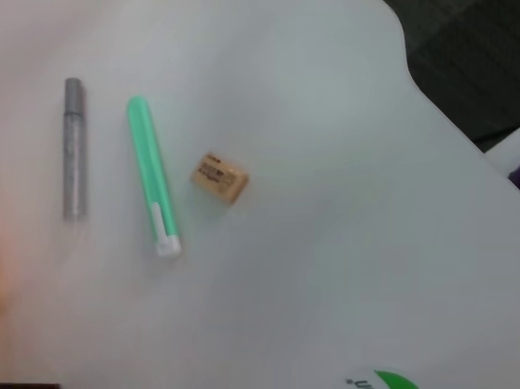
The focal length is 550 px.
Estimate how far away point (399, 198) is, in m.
0.327
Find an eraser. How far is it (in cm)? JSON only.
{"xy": [223, 179], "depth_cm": 35.6}
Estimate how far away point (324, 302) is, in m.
0.321
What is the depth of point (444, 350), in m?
0.292
